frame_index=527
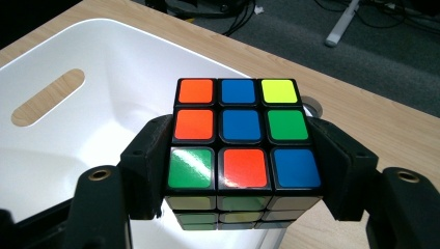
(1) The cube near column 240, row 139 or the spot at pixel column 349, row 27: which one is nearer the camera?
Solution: The cube near column 240, row 139.
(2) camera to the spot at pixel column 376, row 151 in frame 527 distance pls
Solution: 31.0 cm.
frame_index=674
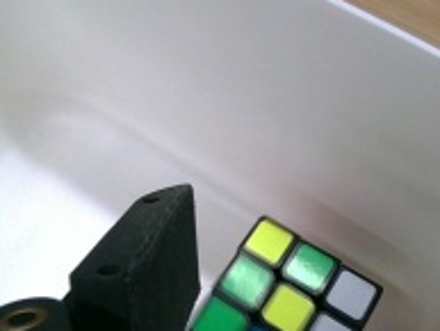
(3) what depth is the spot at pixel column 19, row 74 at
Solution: 27.8 cm.
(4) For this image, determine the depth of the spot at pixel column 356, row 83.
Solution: 14.8 cm.
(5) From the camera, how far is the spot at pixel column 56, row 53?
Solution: 26.7 cm.
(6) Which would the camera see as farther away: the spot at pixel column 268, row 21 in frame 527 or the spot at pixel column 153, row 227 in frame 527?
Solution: The spot at pixel column 268, row 21 in frame 527.
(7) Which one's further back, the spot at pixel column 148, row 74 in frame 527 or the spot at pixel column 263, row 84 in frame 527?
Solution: The spot at pixel column 148, row 74 in frame 527.
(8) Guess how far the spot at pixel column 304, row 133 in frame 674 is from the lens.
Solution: 18.8 cm.
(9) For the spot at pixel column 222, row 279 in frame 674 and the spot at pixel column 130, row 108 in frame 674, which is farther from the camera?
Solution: The spot at pixel column 130, row 108 in frame 674.
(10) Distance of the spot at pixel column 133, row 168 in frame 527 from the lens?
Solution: 6.8 cm.
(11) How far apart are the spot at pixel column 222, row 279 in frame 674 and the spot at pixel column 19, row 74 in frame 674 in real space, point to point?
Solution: 16.4 cm.
